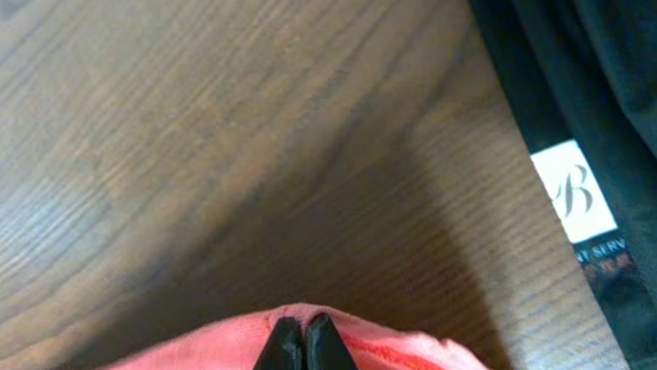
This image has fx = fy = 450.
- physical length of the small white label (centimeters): 3.6
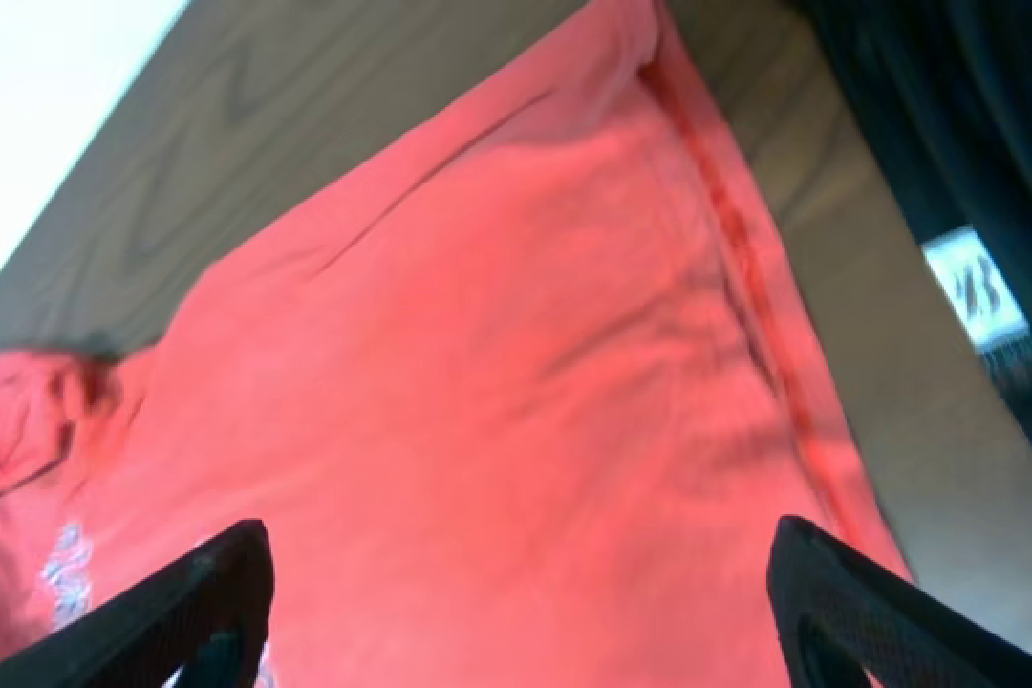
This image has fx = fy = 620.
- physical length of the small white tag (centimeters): 4.0
